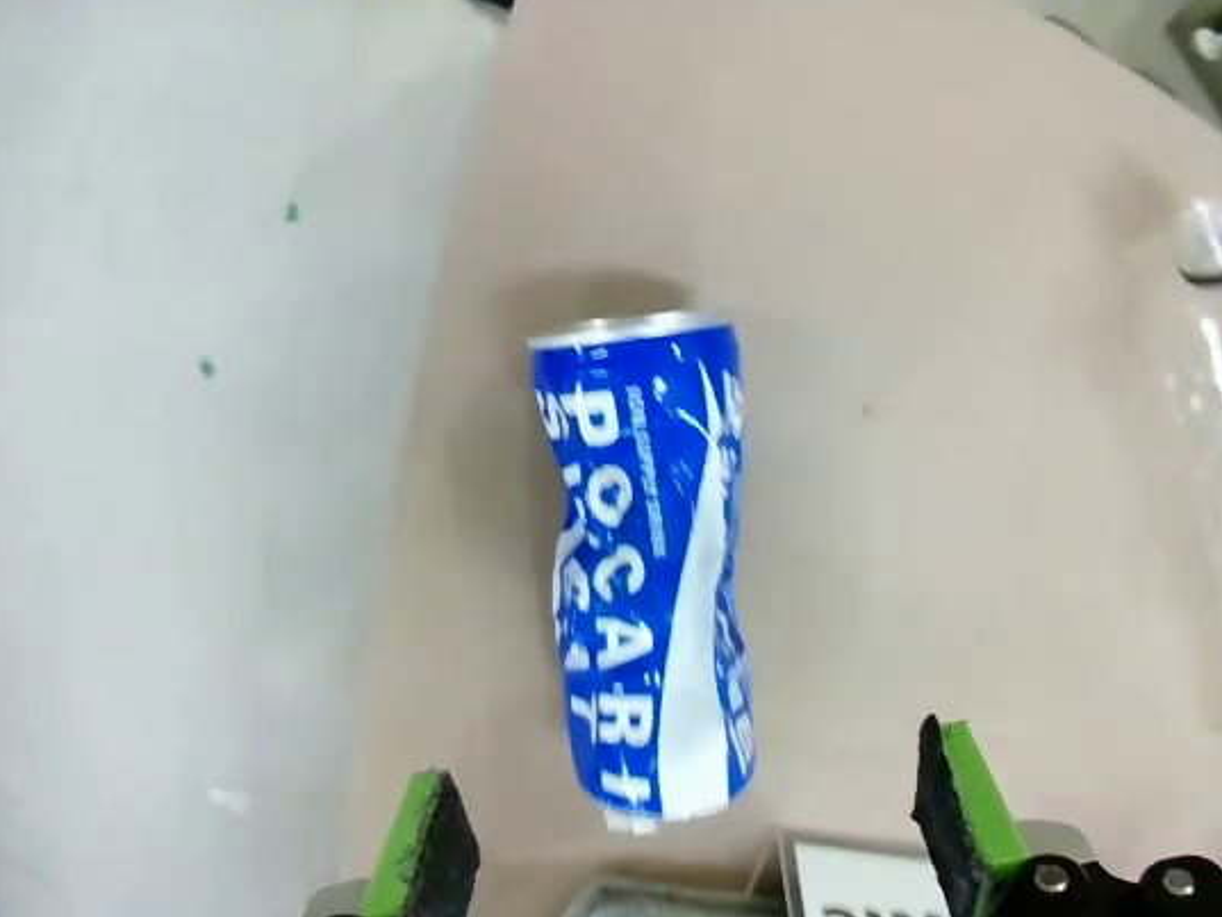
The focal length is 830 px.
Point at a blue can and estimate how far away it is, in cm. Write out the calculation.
Position in the image: (645, 572)
Edge pixels: (553, 581), (734, 564)
Apparent span = sqrt((734 - 553)**2 + (581 - 564)**2) = 182 px
Actual span ~ 4.7 cm
Distance = focal length * actual span / apparent span = 830 * 4.7 / 182 = 21.4 cm
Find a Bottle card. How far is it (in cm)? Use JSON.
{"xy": [854, 909], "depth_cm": 26.7}
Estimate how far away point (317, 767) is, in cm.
122.2
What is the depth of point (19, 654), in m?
1.10
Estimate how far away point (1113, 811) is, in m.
0.31
